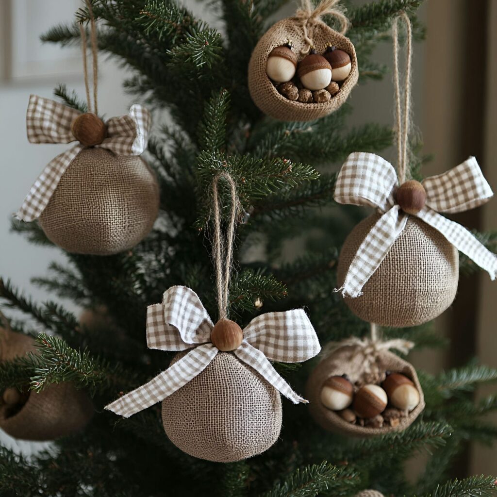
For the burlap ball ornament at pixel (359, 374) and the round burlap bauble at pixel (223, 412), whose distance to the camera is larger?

burlap ball ornament

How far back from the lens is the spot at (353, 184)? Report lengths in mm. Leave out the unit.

589

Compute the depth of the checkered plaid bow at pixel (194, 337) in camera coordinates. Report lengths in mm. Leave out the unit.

574

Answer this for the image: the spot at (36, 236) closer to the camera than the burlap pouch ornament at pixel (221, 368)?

no

